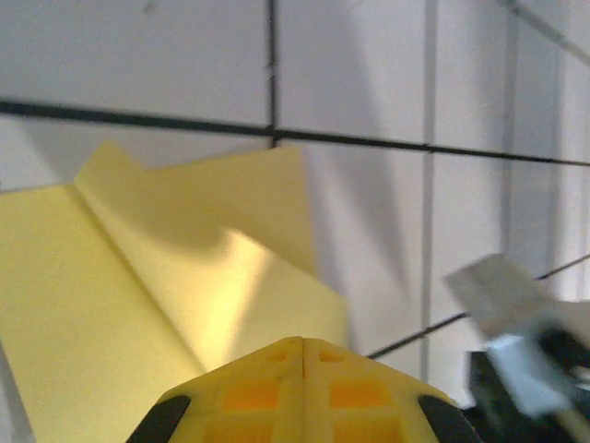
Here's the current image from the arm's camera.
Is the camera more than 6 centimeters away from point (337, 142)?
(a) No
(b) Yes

b

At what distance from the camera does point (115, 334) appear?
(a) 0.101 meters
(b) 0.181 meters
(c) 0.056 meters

a

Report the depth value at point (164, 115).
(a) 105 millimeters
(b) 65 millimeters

a

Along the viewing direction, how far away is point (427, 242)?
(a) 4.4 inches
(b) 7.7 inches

b

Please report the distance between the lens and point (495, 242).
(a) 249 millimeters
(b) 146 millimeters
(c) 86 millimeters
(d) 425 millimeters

a

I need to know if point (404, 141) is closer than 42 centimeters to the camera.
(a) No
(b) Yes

b

